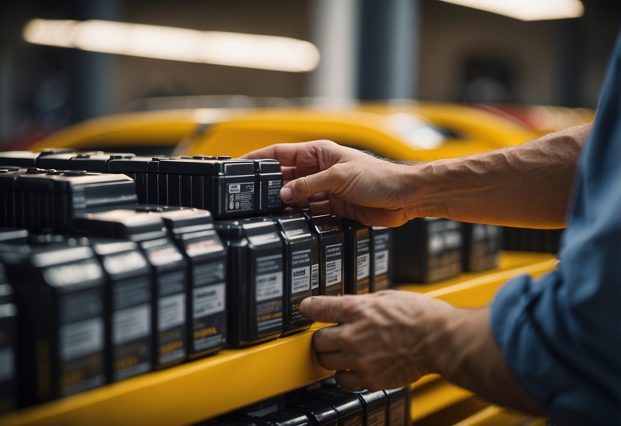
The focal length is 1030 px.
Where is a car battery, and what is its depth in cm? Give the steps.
Position in the image: (159, 273)
Edge pixels: (120, 209), (184, 359)
Span in the image = √((184 − 120)² + (359 − 209)²) = 163 px
Actual span ≈ 18.0 cm
Distance = focal length × actual span / span in the image = 1030 × 18.0 / 163 = 113.7 cm
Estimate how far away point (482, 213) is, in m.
1.458
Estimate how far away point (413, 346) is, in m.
1.223
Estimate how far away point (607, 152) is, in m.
1.072
